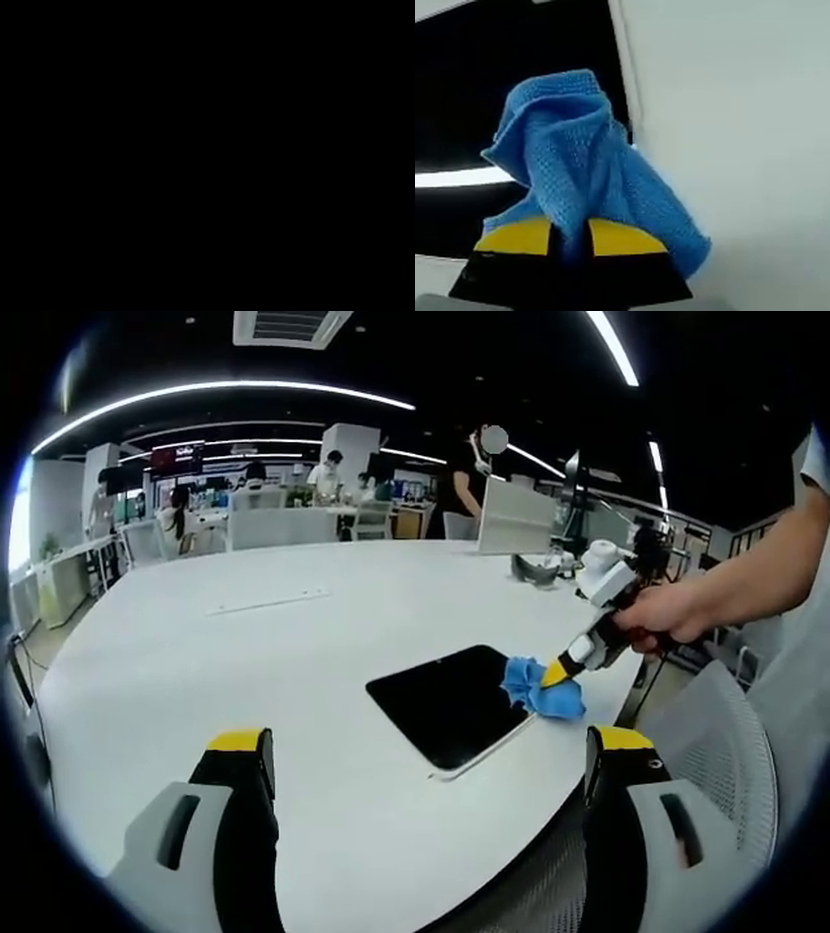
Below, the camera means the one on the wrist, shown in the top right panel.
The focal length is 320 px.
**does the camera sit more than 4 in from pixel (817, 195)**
Yep.

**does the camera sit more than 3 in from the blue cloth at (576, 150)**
Yep.

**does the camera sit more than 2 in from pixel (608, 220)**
Yep.

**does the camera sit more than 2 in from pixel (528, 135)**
Yep.

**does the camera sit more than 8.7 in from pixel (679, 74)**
Nope.

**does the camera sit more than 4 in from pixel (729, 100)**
Yep.

